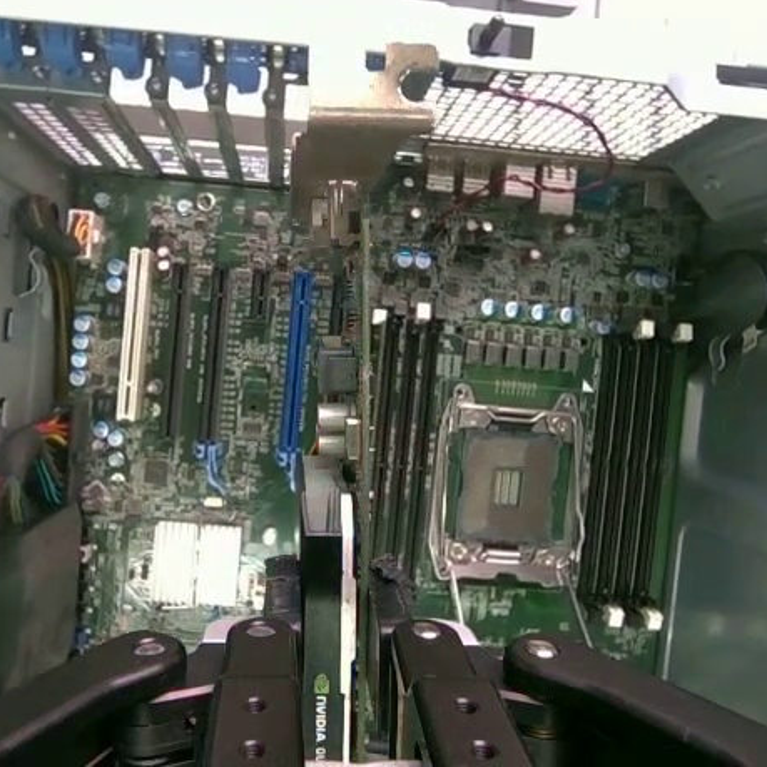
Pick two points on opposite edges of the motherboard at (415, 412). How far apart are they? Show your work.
Physical span ≈ 31.4 cm
Endpoints: (74, 397), (677, 424)
Apparent span = √((677 − 74)² + (424 − 397)²) = 604 px
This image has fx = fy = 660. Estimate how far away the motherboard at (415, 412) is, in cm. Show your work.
Depth = focal length × physical span / apparent span = 660 × 31.4 / 604 = 34.3 cm
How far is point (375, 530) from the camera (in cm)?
33.9
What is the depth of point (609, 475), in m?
0.342
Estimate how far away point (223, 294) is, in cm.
33.6
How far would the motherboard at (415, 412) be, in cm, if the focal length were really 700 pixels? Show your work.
Depth = focal length × physical span / apparent span = 700 × 31.4 / 604 = 36.4 cm
